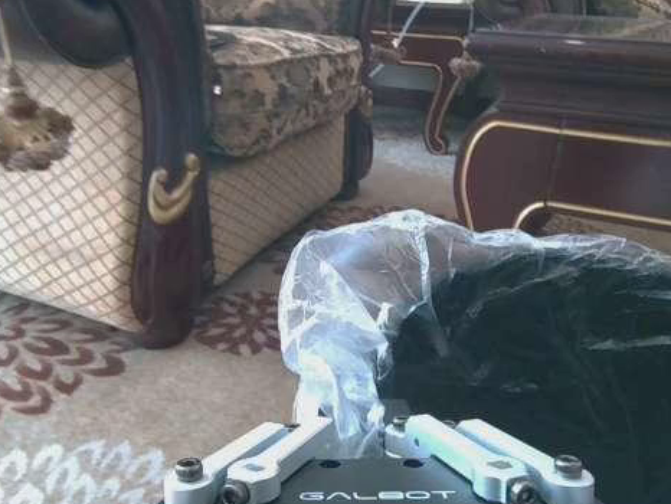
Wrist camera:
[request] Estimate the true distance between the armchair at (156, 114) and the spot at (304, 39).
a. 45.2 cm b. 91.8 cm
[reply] a
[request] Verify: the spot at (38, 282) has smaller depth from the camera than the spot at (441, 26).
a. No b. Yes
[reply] b
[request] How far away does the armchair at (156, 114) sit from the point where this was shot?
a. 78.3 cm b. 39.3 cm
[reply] a
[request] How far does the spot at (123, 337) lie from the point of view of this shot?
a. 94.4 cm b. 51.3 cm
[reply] a
